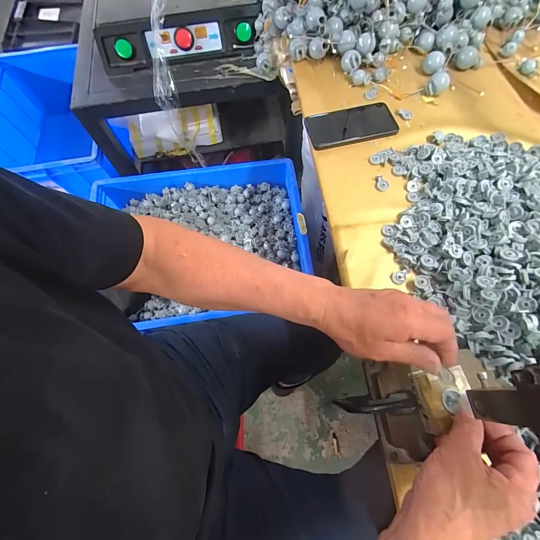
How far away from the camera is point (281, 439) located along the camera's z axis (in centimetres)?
100.9

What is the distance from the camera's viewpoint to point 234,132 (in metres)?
1.047

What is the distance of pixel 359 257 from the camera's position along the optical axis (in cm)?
43.4

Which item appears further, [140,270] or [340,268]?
[340,268]

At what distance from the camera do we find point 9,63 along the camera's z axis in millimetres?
1007

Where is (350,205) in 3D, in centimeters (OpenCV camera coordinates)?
(12.8, -10.3, 46.8)

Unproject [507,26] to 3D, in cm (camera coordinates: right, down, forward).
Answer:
(47.6, -48.8, 58.8)

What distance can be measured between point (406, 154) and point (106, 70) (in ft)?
2.373

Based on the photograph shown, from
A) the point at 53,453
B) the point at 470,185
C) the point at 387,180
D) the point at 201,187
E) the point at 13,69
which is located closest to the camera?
the point at 53,453

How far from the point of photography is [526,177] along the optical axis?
40.6cm

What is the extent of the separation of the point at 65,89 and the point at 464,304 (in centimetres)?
143.3

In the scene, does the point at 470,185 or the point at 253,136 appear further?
the point at 253,136

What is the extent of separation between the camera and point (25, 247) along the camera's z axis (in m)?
0.198

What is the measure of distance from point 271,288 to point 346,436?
2.918 ft

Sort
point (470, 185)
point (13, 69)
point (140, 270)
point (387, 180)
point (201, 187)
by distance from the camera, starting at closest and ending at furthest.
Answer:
point (140, 270) < point (470, 185) < point (387, 180) < point (201, 187) < point (13, 69)

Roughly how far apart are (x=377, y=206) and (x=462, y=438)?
32.3 centimetres

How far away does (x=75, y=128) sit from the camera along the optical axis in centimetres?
119.5

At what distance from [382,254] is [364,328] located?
18.1cm

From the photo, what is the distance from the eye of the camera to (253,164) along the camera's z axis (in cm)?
78.6

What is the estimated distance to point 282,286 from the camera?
0.326 meters

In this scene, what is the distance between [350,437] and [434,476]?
840 mm

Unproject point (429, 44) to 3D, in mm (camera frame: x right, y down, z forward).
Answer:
(311, -437, 569)

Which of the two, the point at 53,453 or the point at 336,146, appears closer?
the point at 53,453
